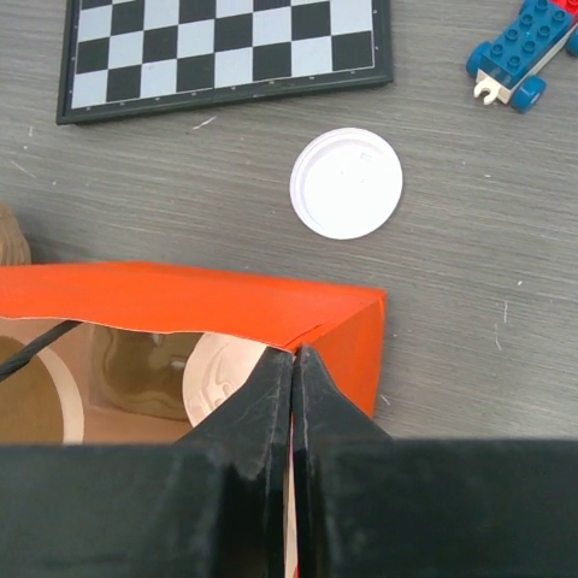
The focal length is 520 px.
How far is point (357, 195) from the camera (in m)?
0.429
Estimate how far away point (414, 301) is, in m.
0.413
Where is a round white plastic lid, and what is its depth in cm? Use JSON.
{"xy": [346, 174], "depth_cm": 43.4}
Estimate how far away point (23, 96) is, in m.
0.530
